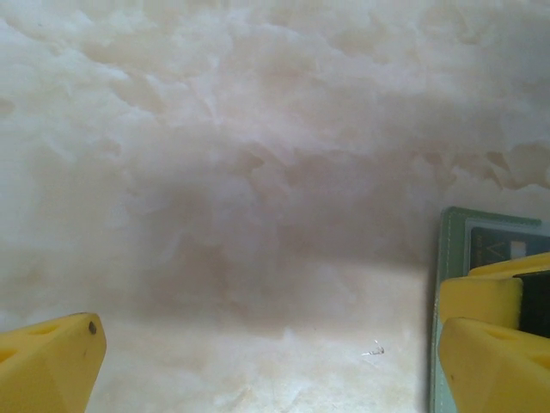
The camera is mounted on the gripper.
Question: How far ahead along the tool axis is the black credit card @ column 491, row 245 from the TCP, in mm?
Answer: 72mm

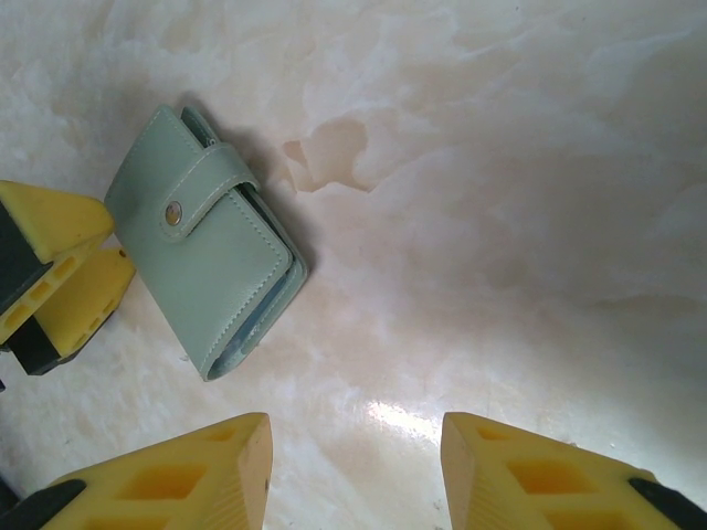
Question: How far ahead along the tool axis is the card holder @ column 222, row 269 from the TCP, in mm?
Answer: 86mm

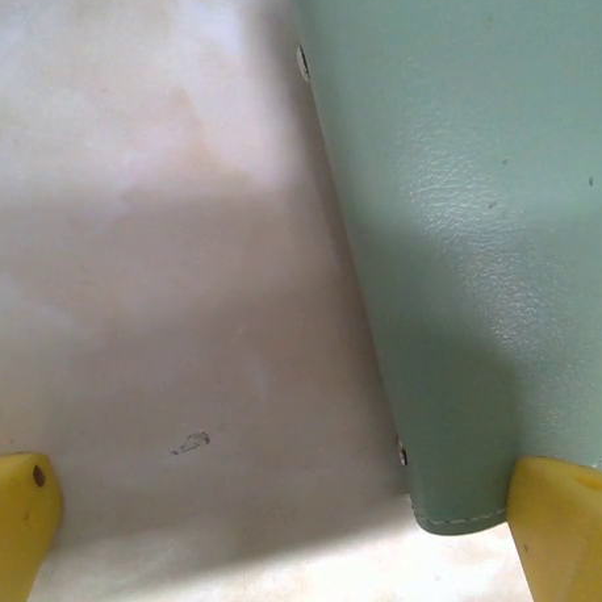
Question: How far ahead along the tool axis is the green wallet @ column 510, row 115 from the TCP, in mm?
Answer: 19mm

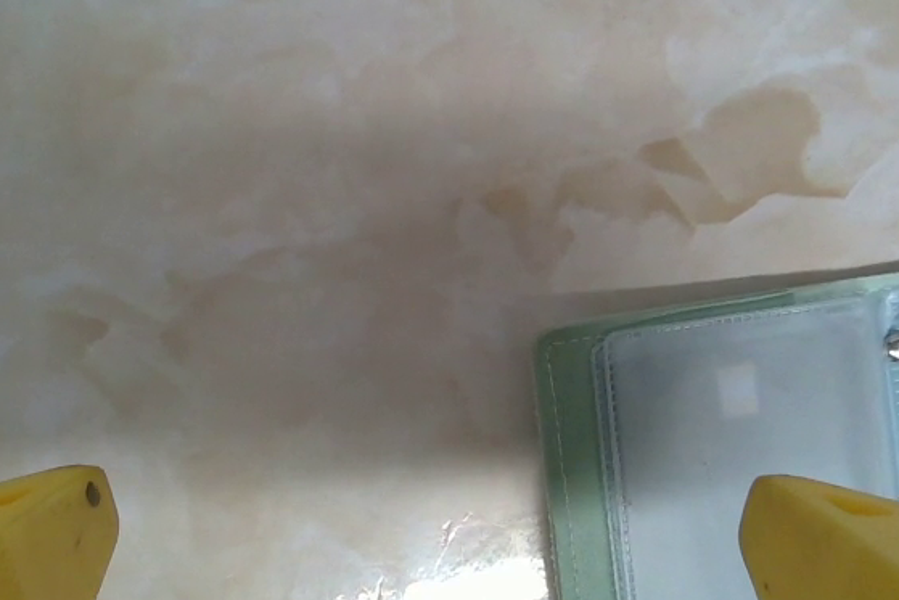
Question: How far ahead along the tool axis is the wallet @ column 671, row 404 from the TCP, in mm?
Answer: 42mm

